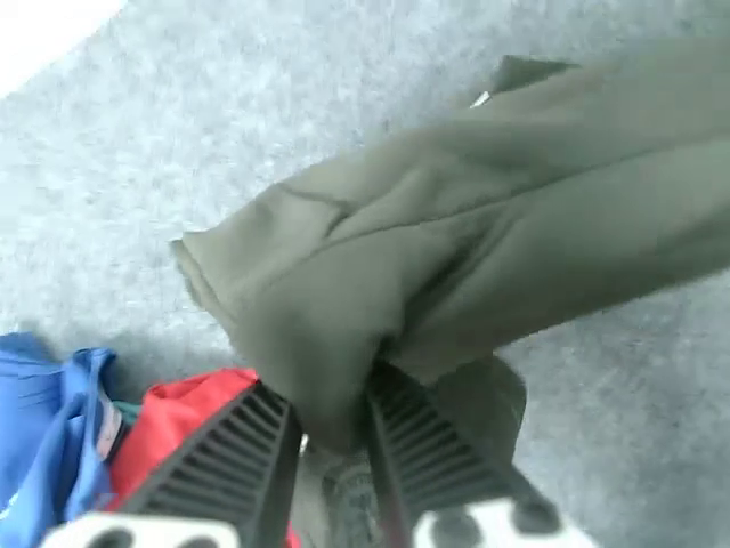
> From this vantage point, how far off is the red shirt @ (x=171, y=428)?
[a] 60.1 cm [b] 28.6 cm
b
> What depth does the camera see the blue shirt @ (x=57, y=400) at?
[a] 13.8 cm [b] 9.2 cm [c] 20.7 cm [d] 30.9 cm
d
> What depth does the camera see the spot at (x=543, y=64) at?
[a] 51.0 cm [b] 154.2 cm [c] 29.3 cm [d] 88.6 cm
c
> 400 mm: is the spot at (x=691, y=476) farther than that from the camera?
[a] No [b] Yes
a
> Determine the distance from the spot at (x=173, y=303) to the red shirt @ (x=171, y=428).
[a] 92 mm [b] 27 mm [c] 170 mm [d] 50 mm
a
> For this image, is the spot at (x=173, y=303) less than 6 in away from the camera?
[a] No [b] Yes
a
